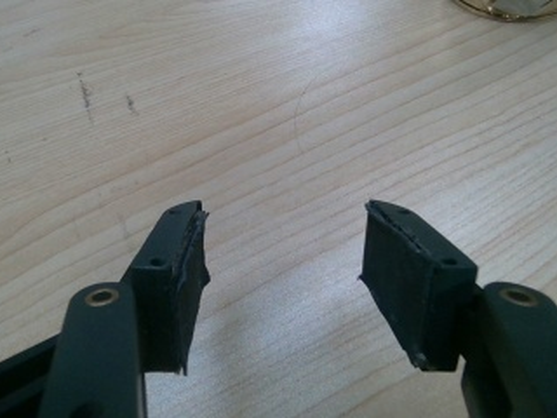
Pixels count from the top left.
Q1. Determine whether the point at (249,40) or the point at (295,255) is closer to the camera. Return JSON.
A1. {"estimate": "point at (295,255)"}

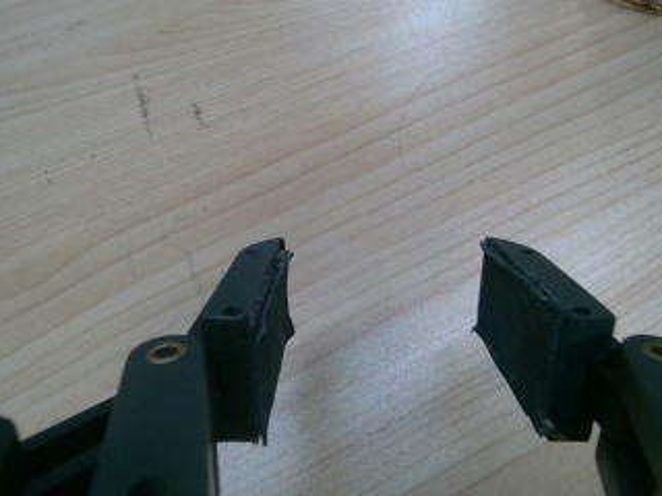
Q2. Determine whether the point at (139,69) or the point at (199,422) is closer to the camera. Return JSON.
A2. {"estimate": "point at (199,422)"}

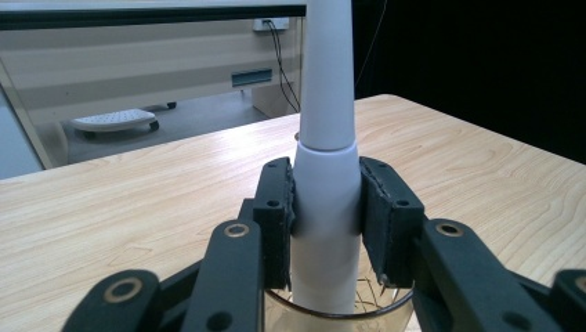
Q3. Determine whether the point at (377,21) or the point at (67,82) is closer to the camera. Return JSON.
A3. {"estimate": "point at (67,82)"}

